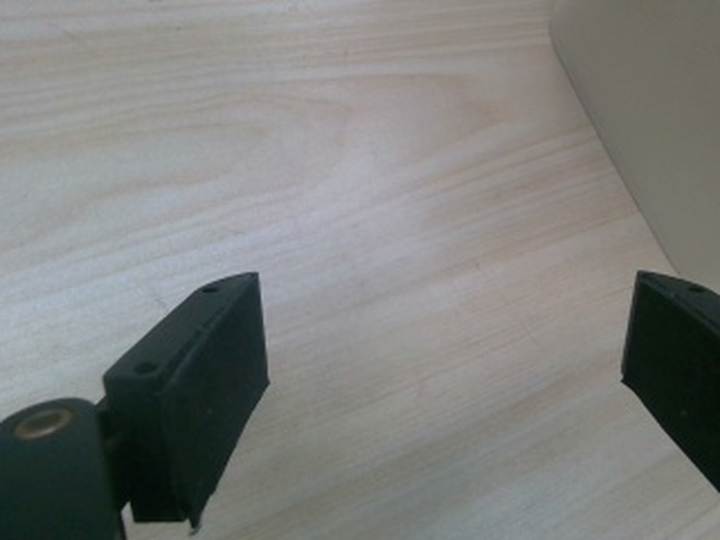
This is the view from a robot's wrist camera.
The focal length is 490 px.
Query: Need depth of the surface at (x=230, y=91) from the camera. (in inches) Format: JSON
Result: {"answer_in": 6.0}
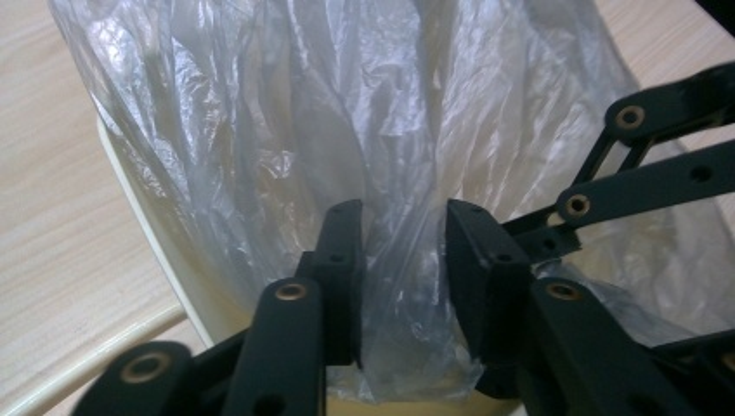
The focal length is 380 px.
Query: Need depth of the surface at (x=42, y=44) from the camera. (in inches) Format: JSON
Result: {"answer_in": 10.5}
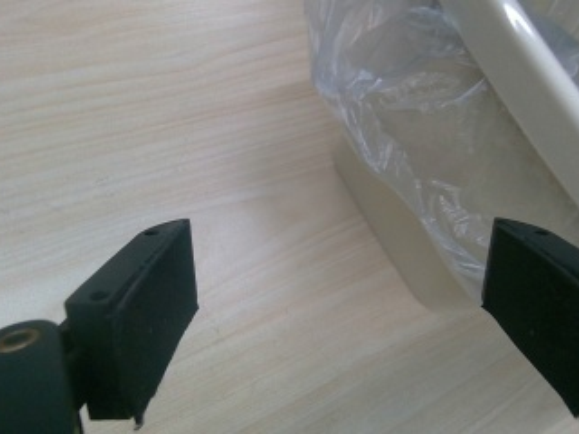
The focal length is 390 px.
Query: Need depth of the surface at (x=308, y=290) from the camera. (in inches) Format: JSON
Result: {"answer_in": 9.1}
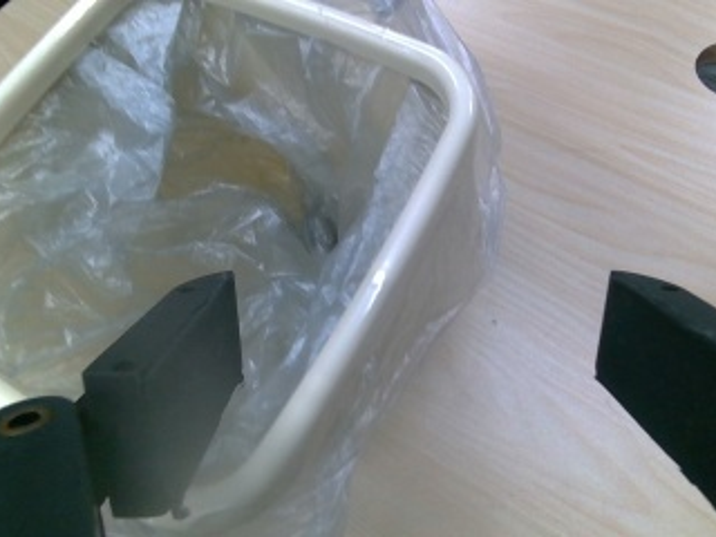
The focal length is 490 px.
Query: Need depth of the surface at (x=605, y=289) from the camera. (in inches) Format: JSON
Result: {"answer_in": 10.6}
